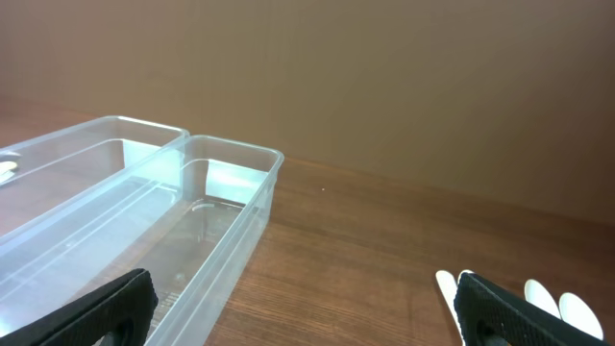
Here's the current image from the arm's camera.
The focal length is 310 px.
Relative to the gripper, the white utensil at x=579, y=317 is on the right.
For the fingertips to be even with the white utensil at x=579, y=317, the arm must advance 6.6 inches.
